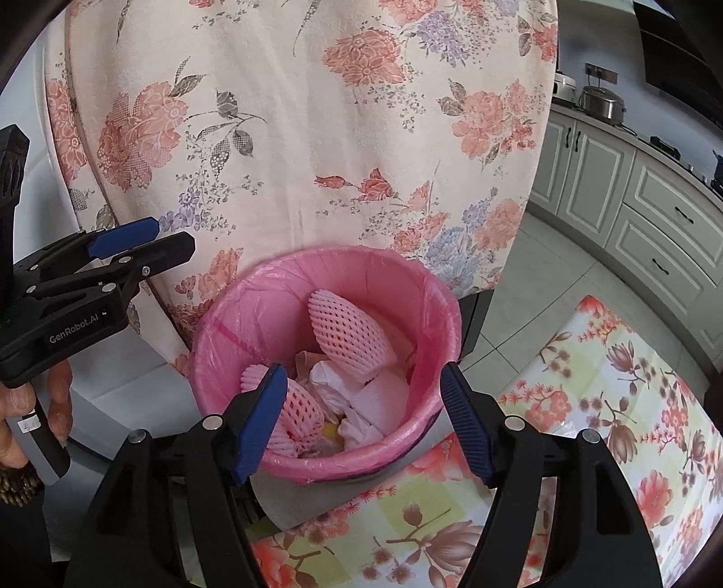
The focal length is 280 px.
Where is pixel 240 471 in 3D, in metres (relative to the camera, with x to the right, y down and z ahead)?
(-0.035, 0.048, 0.062)

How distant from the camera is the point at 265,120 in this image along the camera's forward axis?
0.722 feet

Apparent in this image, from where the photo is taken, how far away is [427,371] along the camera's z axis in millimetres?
231

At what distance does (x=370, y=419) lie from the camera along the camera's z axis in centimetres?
28.0

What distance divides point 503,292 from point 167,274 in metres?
1.24

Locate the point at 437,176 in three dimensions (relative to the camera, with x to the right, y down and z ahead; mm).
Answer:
(102, -167, 346)

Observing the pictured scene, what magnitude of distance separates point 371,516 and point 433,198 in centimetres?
38.6

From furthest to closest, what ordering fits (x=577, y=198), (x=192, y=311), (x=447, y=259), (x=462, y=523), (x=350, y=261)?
1. (x=577, y=198)
2. (x=447, y=259)
3. (x=350, y=261)
4. (x=192, y=311)
5. (x=462, y=523)

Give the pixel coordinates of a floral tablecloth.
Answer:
[601,407]

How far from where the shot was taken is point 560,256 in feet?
4.19

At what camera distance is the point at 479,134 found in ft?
1.09

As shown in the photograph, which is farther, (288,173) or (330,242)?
(330,242)

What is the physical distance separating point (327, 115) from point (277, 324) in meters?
0.25

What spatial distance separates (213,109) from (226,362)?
0.837 ft

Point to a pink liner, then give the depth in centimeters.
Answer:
(434, 299), 24.4 centimeters

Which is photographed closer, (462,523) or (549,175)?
(462,523)

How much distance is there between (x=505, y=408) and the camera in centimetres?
23.3

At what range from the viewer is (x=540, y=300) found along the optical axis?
3.575ft

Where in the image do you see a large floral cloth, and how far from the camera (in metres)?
(316, 113), 0.236 metres

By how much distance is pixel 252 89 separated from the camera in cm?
19.2
